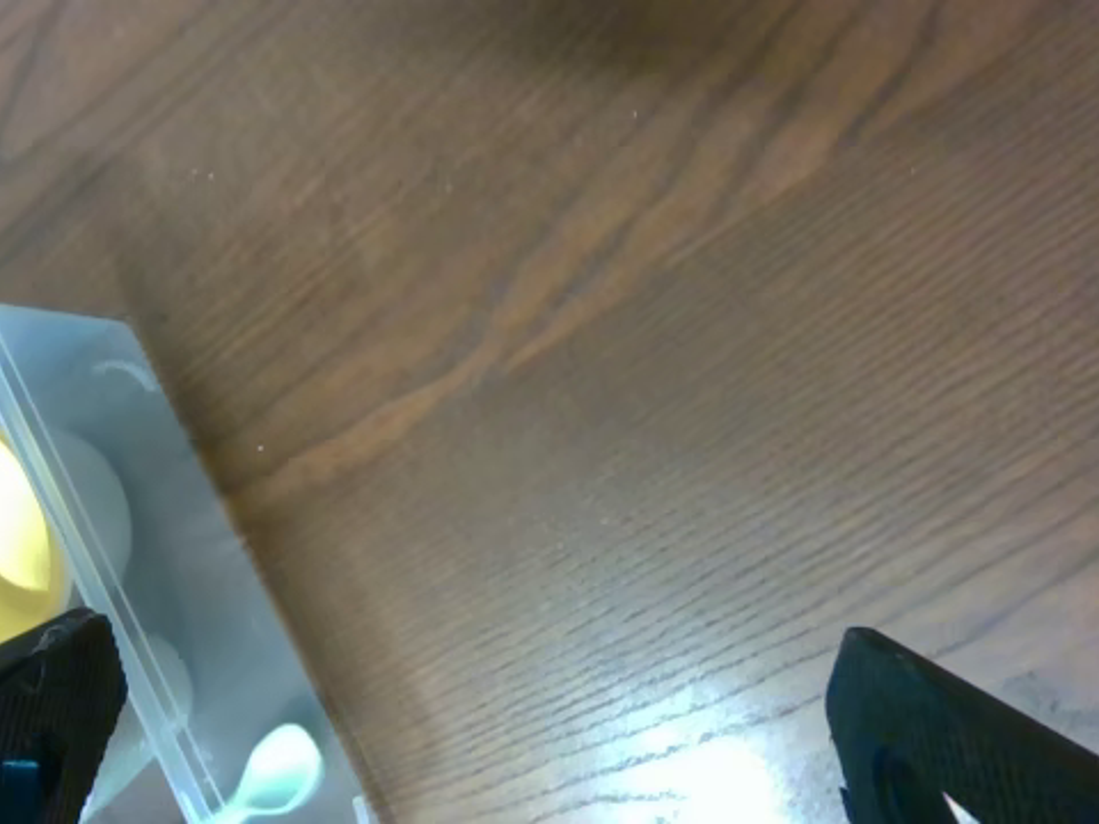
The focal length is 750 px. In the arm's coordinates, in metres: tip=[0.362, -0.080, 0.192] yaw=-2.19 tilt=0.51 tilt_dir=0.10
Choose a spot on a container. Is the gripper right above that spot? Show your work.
Container: pixel (97, 397)
Where the gripper would land: (648, 475)
Offset right in the picture ≈ -0.260 m
Offset up in the picture ≈ 0.024 m
Picture right, in the arm's axes = (cos(yaw), sin(yaw)) = (cos(-2.19), sin(-2.19)) = (-0.580, -0.814)
Picture up, in the arm's axes = (-sin(yaw), cos(yaw)) = (0.814, -0.580)
Move = offset right × picture right + offset up × picture up = -0.260 × (-0.580, -0.814) + 0.024 × (0.814, -0.580) = (0.170, 0.198) m
Target = tip + move = (0.362, -0.080) + (0.170, 0.198) = (0.532, 0.118) m
Distance to move = √(0.170² + 0.198²) = 0.261 m
Lined up (within 0.02 m)? 0.261 ≥ 0.02, so no
